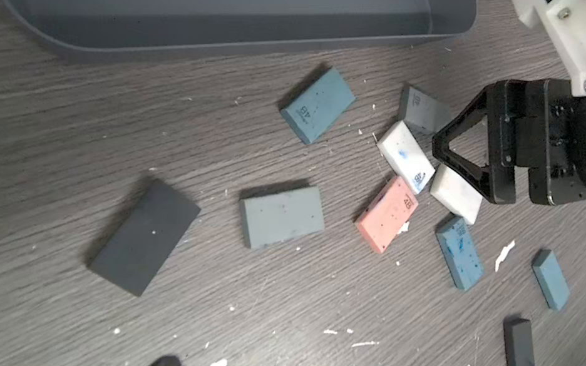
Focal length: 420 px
Question: which one is more distant point (583, 317) or point (283, 190)
A: point (283, 190)
B: point (583, 317)
Answer: B

Question: What's the distance from my viewpoint to point (94, 142)?
A: 934mm
B: 215mm
C: 448mm
Answer: B

Question: What's the depth to point (163, 199)?
A: 380mm
B: 216mm
Answer: B

